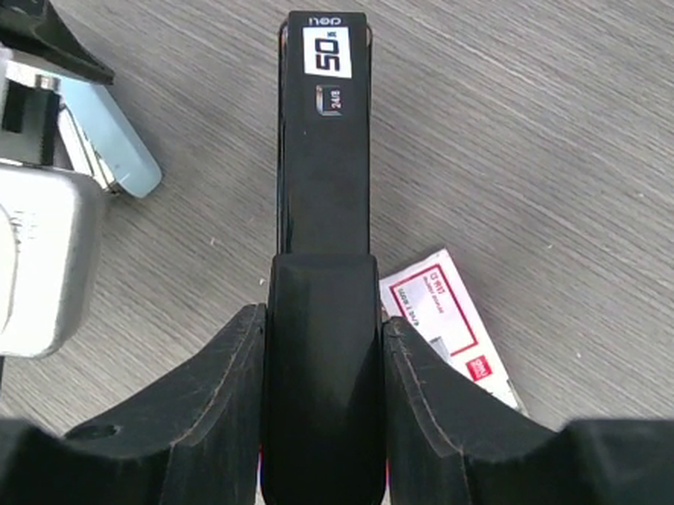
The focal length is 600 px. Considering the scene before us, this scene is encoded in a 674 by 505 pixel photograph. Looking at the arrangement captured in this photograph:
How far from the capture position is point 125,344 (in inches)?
12.58

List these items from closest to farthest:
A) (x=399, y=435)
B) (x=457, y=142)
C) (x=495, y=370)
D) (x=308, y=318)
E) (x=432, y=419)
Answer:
(x=432, y=419) → (x=399, y=435) → (x=308, y=318) → (x=495, y=370) → (x=457, y=142)

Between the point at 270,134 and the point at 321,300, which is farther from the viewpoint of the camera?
the point at 270,134

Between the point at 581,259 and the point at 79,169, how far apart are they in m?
0.26

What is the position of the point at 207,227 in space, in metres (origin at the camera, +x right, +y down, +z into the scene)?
(-0.069, -0.013, 0.317)

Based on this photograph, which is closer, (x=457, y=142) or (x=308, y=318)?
(x=308, y=318)

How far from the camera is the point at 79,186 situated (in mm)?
127

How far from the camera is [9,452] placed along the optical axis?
1.50 inches

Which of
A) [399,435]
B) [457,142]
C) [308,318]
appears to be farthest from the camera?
[457,142]

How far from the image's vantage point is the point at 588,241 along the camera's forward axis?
0.937 ft

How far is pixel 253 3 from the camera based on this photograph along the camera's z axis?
324 millimetres

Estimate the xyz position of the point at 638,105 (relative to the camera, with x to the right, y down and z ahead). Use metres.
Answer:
(0.146, -0.071, 0.287)

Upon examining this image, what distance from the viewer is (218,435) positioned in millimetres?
87

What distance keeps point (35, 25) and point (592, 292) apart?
0.827 ft

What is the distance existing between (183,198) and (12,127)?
0.20 metres

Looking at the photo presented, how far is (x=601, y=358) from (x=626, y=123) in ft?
0.37

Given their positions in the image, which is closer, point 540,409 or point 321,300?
point 321,300

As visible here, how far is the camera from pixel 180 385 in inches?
3.70

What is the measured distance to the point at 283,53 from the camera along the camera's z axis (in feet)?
0.57

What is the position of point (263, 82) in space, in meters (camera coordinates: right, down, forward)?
(-0.039, -0.091, 0.319)

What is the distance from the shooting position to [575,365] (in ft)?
0.93

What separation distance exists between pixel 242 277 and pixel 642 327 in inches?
7.76

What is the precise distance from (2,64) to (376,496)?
0.11 meters
